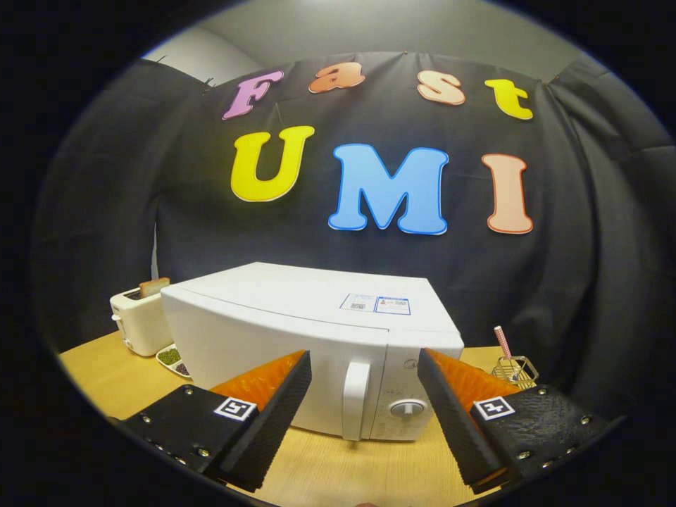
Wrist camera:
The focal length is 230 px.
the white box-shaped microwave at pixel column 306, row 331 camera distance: 19.9 cm.
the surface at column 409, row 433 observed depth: 19.2 cm.
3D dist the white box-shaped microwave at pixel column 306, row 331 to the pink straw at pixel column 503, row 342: 36.6 cm.
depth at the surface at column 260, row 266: 46.2 cm.
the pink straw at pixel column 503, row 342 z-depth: 31.5 cm.
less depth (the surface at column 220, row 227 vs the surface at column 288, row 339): The surface at column 288, row 339.
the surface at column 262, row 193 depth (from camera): 72.6 cm.
